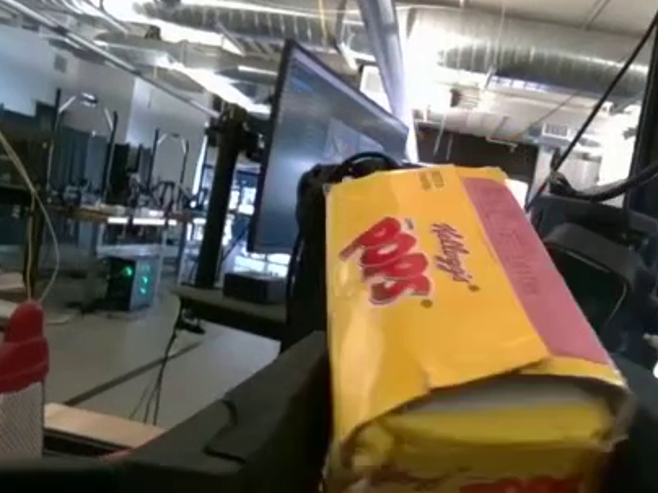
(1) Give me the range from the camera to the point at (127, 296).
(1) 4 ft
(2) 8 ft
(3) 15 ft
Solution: (3) 15 ft
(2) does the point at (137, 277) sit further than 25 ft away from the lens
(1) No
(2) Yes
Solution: (1) No
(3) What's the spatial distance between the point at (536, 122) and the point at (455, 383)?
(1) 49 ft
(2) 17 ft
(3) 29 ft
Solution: (2) 17 ft
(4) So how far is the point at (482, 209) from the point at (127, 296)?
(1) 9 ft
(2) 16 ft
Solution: (2) 16 ft
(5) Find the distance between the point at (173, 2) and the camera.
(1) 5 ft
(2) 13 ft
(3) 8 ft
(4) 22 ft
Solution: (2) 13 ft
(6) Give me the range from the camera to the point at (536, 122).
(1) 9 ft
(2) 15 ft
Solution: (2) 15 ft
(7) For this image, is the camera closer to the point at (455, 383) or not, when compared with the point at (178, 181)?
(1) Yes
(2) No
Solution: (1) Yes
